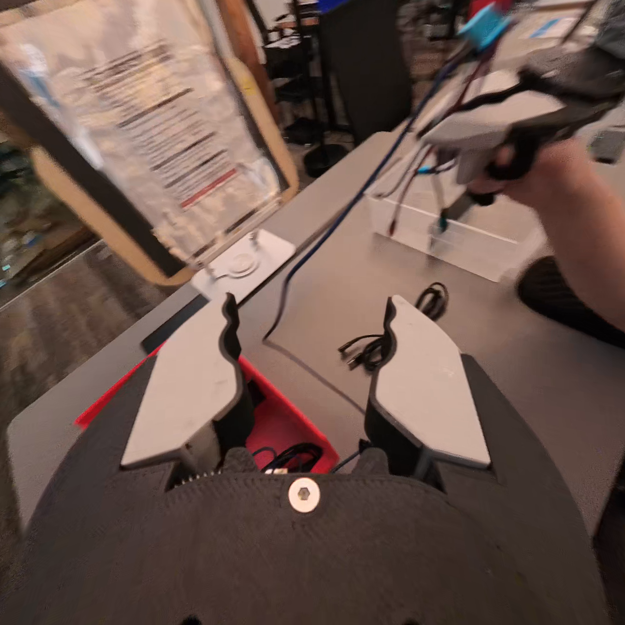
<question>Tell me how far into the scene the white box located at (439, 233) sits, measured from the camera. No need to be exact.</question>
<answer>0.47 meters</answer>
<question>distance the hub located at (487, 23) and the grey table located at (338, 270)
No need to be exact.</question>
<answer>0.43 meters</answer>
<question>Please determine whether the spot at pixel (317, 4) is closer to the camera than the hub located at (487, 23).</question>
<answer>no</answer>
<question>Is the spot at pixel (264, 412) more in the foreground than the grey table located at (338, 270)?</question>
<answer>yes</answer>
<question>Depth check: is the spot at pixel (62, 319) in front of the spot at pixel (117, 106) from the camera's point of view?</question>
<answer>no</answer>
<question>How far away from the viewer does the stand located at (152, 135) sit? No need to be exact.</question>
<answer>0.37 meters</answer>
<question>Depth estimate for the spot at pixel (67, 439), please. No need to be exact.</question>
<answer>0.46 meters</answer>
